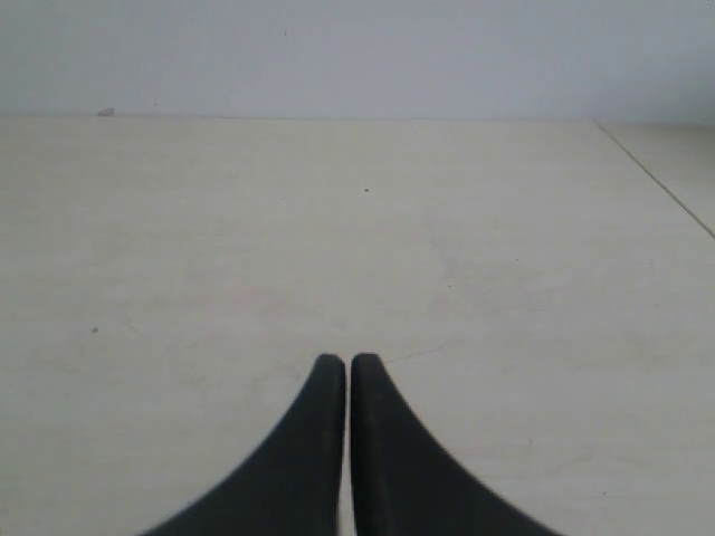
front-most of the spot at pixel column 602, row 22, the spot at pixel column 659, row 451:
the spot at pixel column 659, row 451
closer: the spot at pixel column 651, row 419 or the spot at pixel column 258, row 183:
the spot at pixel column 651, row 419
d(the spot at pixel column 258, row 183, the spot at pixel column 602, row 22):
44.1 centimeters
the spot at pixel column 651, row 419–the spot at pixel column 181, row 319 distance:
30.8 centimeters
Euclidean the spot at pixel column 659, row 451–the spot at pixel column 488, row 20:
48.6 centimeters
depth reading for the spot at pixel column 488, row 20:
62.8 centimeters
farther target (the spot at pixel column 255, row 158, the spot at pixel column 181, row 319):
the spot at pixel column 255, row 158
